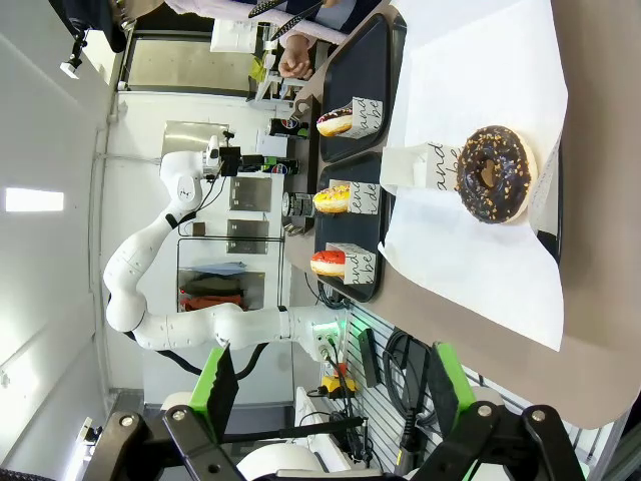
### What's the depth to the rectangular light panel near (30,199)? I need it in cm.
Approximately 156.5 centimetres.

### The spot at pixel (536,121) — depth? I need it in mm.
It's about 280 millimetres away.

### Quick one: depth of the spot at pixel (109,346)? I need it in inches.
Looks like 108.2 inches.

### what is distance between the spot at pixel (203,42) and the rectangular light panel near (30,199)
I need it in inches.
Just about 84.1 inches.

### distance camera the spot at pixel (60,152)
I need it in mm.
Roughly 1864 millimetres.

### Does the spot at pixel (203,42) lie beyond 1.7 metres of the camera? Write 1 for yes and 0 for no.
1

